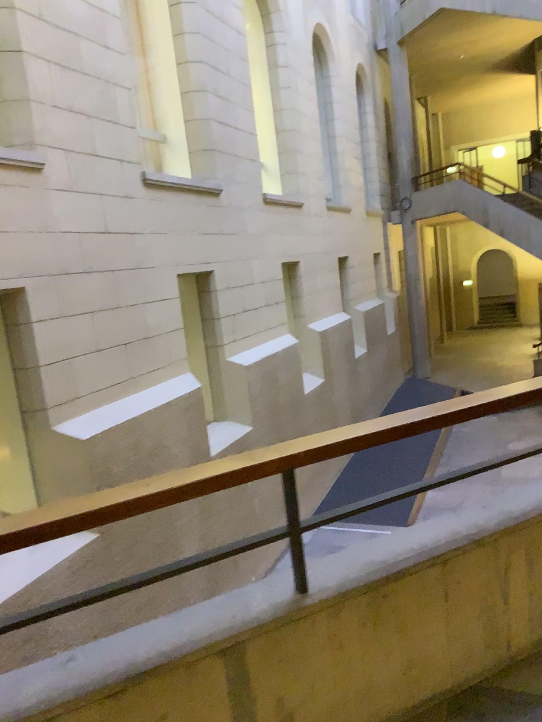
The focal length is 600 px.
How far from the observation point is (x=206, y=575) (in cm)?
174

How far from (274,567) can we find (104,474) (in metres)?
0.62

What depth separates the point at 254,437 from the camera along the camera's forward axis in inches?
72.0

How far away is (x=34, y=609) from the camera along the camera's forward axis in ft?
4.78

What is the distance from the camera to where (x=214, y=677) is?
160 centimetres

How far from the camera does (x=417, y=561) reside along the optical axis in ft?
6.20

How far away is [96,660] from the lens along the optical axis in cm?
157

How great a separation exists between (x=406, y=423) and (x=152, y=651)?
972mm

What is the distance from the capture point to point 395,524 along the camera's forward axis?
6.66ft

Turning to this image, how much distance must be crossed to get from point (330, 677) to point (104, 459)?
36.3 inches

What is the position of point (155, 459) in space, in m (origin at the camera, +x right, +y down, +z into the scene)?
(-0.31, 0.29, 1.65)

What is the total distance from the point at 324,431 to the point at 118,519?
0.66 m

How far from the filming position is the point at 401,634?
1.86m

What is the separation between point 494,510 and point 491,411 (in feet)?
1.31

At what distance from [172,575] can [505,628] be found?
3.97 feet

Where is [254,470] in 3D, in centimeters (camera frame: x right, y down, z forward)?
(-4, 32, 163)

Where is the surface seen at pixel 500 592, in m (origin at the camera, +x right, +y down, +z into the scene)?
(0.78, 0.81, 2.04)

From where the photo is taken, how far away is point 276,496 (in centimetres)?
172
